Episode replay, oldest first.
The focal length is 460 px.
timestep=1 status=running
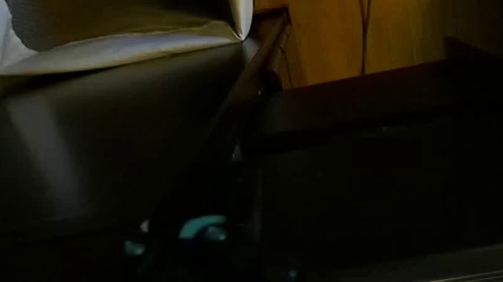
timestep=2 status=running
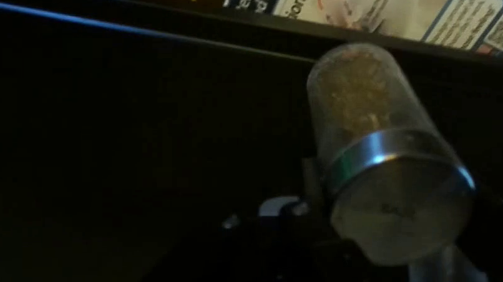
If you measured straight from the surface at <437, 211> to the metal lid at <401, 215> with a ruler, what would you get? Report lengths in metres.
Around 0.01 m, point to point.
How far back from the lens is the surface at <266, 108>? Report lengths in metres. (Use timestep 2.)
It's roughly 0.28 m from the lens.
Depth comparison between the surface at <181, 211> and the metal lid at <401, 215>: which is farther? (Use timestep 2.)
The surface at <181, 211>.
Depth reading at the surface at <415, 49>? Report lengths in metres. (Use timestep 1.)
Somewhere near 1.26 m.
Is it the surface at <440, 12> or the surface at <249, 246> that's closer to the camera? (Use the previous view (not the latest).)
The surface at <249, 246>, I think.
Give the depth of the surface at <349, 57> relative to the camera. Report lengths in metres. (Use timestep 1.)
Close to 1.29 m.
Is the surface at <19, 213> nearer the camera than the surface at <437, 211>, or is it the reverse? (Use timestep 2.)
The surface at <437, 211> sits closer.
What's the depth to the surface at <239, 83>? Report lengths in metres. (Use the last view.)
The depth is 0.27 m.
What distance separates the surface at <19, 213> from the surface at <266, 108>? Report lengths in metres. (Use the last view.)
They're about 0.24 m apart.
